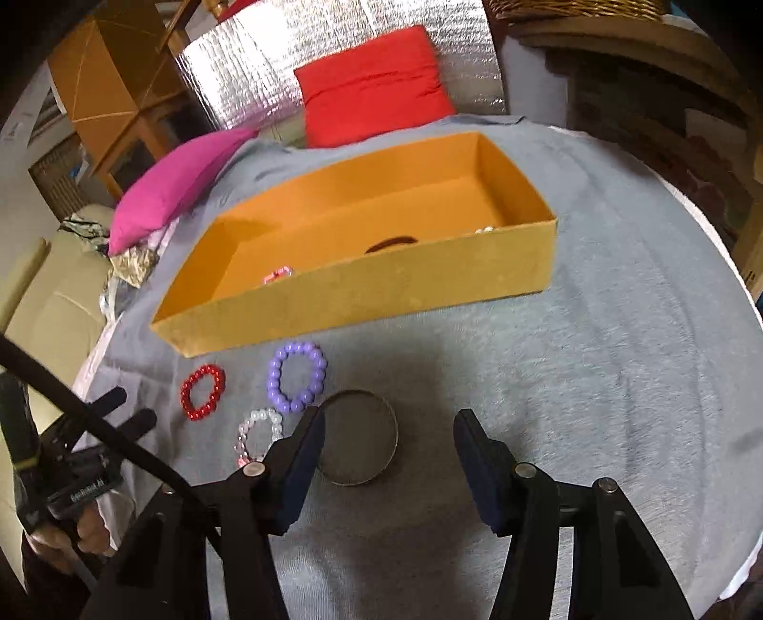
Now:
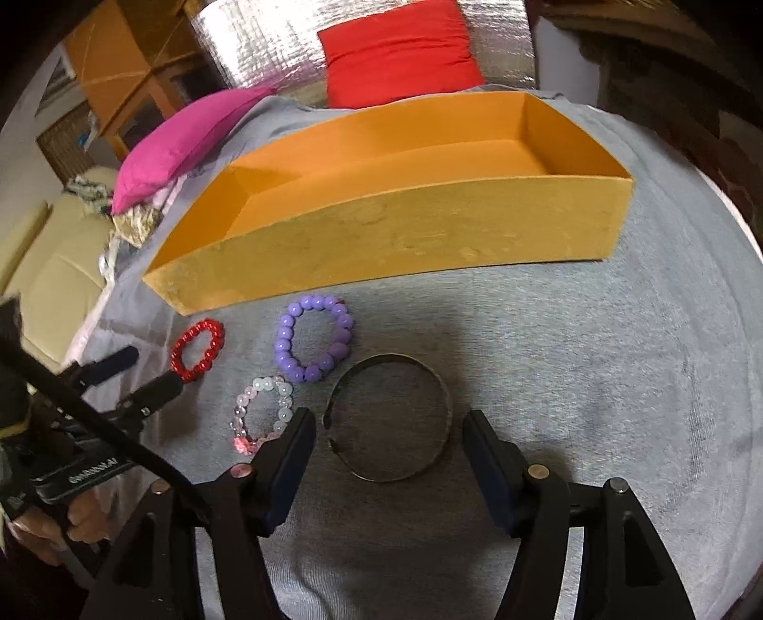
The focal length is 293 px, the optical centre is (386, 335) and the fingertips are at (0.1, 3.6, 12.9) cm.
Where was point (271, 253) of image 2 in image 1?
[260, 309]
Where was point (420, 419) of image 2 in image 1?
[377, 437]
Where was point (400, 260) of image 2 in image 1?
[363, 310]
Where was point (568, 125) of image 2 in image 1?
[510, 167]
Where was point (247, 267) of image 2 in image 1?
[239, 319]
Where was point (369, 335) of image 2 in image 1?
[338, 374]
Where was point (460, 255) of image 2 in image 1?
[412, 303]
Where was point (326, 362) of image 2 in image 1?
[306, 396]
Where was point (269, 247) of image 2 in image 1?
[255, 304]
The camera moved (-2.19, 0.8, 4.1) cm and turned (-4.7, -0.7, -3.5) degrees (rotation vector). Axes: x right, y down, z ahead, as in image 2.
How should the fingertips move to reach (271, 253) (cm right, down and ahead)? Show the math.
Same point in image 1: (260, 309)
Lens distortion: too large to triangulate
Depth by eye ≈ 16.7 cm
Right of the camera ≈ -7.1 cm
Down from the camera ≈ -5.1 cm
From the fingertips = (right, down, depth) − fingertips = (-7.1, -5.1, 16.7) − (0.1, 3.6, 12.9) = (-7.2, -8.7, 3.8) cm
Between the fingers? no
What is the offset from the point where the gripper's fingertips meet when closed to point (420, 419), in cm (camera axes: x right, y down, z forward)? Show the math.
Same point in image 1: (377, 437)
Lens distortion: small
Without the rotation = (377, 437) rotated by (4.7, 0.7, 3.5) degrees = (375, 410)
Parallax in x = 375 − 420 = -45 px
Pixels from centre = 375 − 386 = -11 px
Depth = (focal length × move right − pixels from centre × move ahead) / parallax = (293 × (-2.19) − (-11) × 4.1) / (-45) = (-641.67 − (-45.1)) / (-45) = -596.57 / (-45) = 13.3 cm
Right of the camera = (x − centre x) × depth / focal length = (420 − 386) × 13.3 / 293 = 1.5 cm
Down from the camera = (y − centre y) × depth / focal length = (419 − 335) × 13.3 / 293 = 3.8 cm
From the fingertips = (right, down, depth) − fingertips = (1.5, 3.8, 13.3) − (0.1, 3.6, 12.9) = (1.4, 0.2, 0.4) cm
Between the fingers? yes
